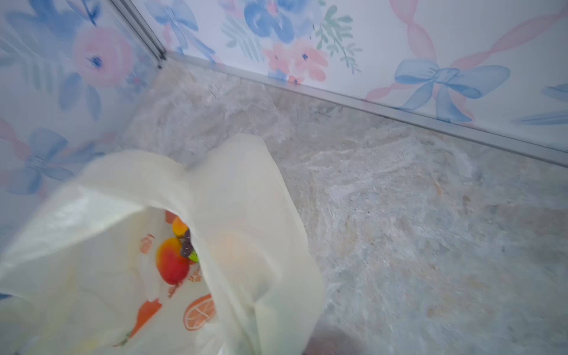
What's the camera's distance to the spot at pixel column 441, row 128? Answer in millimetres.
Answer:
Its depth is about 375 mm.
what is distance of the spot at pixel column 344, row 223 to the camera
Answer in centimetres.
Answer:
Around 36.0 cm.
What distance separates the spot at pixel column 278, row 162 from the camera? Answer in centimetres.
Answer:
Roughly 41.4 cm.
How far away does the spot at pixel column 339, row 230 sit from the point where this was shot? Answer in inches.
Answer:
Looks like 14.1 in.
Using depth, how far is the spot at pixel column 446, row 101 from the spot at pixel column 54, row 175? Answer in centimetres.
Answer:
Straight line: 85.0 cm.
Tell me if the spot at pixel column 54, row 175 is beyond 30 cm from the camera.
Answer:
yes
